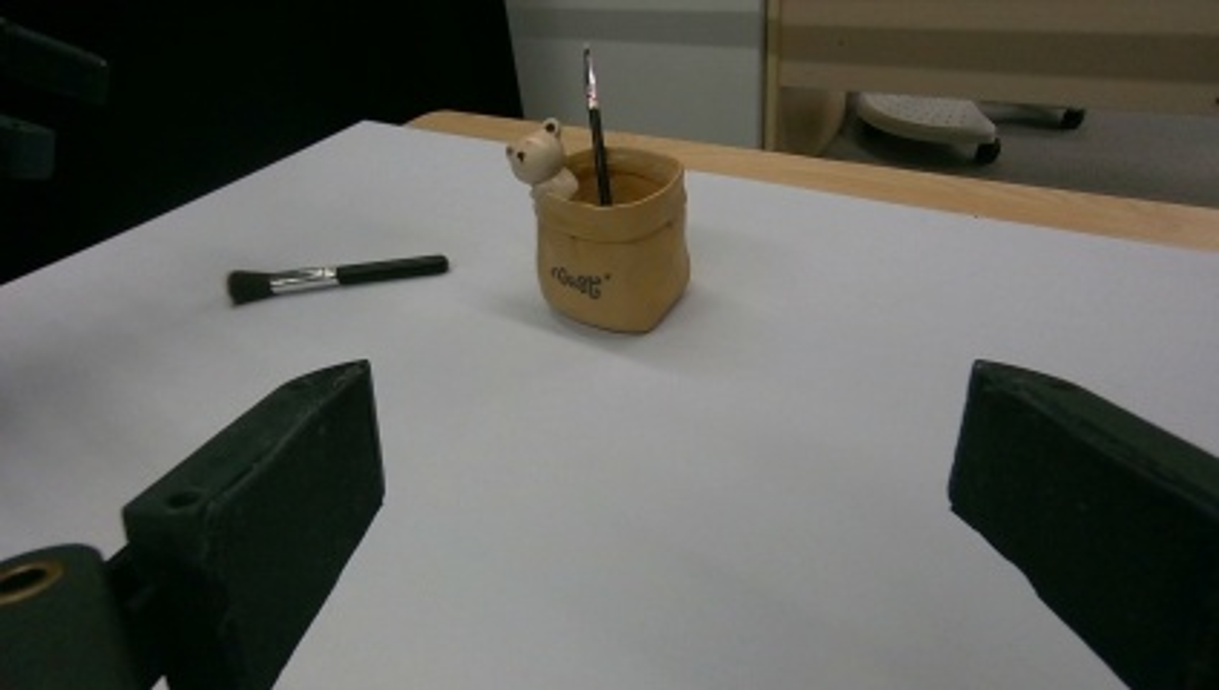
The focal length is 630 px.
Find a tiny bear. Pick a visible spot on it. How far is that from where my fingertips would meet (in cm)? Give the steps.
Where the fingertips would meet: pixel (657, 380), depth: about 11.2 cm
Tiny bear: pixel (536, 150), depth: about 29.5 cm
Forward = object depth - fingertip depth = 29.5 - 11.2 = 18.3 cm
Right of the fingertips: about -4.3 cm
Down from the fingertips: about -9.8 cm
Straight-line distance = sqrt(forward^2 + right^2 + down^2) = sqrt(18.3^2 + (-4.3)^2 + (-9.8)^2) = 21.2 cm
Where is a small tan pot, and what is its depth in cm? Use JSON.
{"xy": [610, 248], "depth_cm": 30.1}
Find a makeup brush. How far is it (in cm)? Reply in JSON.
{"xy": [257, 286], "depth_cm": 40.8}
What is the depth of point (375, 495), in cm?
8.8
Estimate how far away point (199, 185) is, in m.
1.161
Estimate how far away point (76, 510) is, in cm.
28.6
